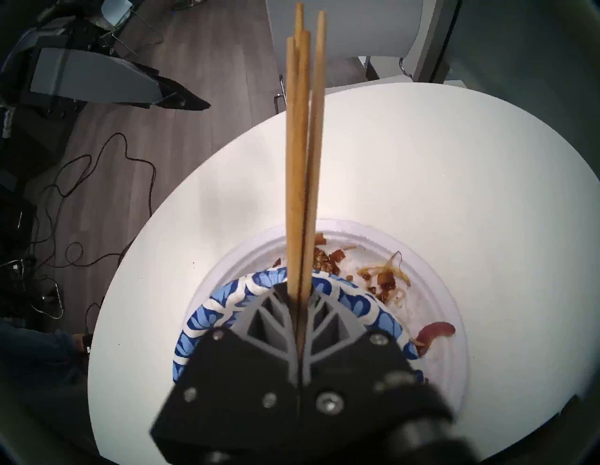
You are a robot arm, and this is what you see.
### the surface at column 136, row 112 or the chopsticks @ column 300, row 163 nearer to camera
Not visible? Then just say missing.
chopsticks @ column 300, row 163

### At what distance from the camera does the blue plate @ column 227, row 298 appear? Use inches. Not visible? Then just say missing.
5.9

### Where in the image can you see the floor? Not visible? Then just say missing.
column 96, row 181

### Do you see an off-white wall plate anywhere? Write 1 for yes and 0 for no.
0

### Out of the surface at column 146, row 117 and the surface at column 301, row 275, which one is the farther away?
surface at column 146, row 117

